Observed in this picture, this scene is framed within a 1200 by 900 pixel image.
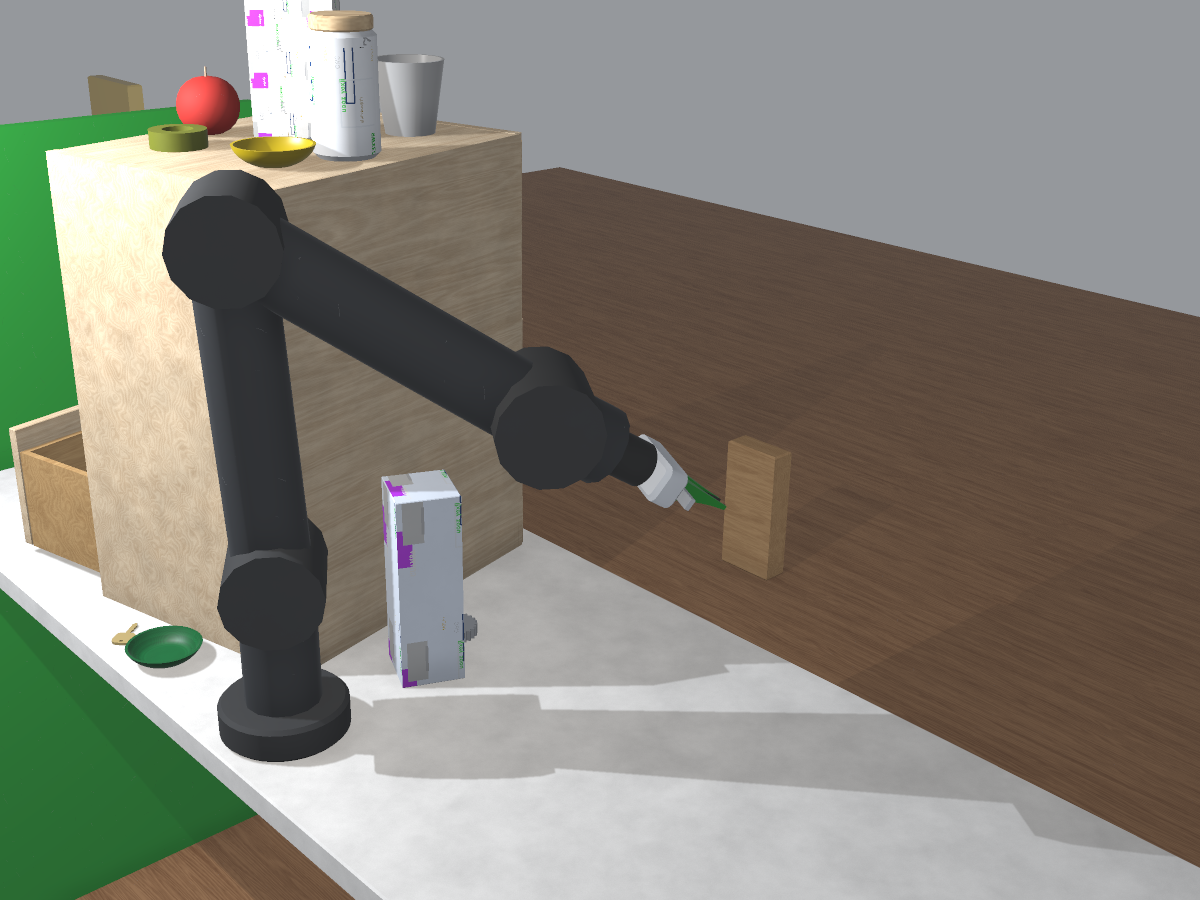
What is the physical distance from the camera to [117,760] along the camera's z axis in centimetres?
225.0

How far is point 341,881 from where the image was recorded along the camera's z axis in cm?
123.0

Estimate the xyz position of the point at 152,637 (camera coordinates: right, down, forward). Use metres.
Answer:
(-0.484, 0.203, 1.543)

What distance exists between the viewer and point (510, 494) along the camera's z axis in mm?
1748

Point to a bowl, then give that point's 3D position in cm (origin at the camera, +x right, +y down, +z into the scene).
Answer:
[273,159], at (-31.5, -28.0, 137.8)

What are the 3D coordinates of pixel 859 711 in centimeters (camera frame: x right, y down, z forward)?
(26.4, 26.6, 145.4)

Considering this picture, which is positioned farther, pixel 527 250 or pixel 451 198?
pixel 527 250

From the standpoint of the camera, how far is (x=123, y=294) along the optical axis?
1.458 meters

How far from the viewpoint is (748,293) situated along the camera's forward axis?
556.1cm

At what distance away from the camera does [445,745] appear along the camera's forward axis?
1.385m

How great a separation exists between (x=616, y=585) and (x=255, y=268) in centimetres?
67.6

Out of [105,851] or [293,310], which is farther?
[105,851]

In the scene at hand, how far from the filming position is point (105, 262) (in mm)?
1458

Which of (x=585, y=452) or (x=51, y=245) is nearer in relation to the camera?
(x=585, y=452)

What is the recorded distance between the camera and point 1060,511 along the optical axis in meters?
3.718

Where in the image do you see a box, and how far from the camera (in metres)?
(424, 577), 1.439 metres

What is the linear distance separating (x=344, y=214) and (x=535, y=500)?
7.739 ft

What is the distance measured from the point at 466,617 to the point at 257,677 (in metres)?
0.303

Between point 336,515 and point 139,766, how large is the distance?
1020 mm
